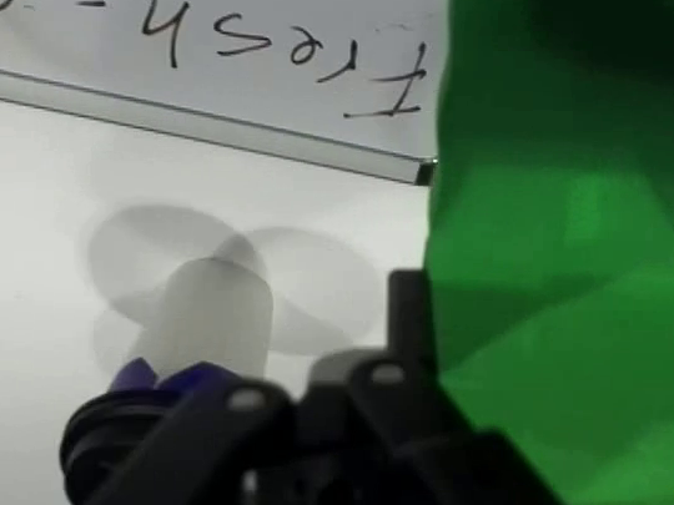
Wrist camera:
how much farther is the spot at pixel <96, 153> compared to the spot at pixel <573, 291>
Measure in centimeters. Roughly 22.9 cm
how much farther is the spot at pixel <107, 430> compared to the spot at pixel <481, 243>
Measure in centimeters. Roughly 19.0 cm
how much farther is the spot at pixel <120, 97> compared to the spot at pixel <624, 332>
Measure in centimeters. Roughly 20.2 cm
please estimate depth for the spot at pixel <90, 206>
Measure in centimeters. Roughly 40.3 cm
Distance between the spot at pixel <624, 332> and the spot at pixel <90, 206> please
Measure in centimeters. Roughly 29.5 cm
Estimate, in the real 3D scene, the distance from the spot at pixel <120, 97> to the spot at pixel <107, 430>. Measure in centimeters. Roughly 12.5 cm
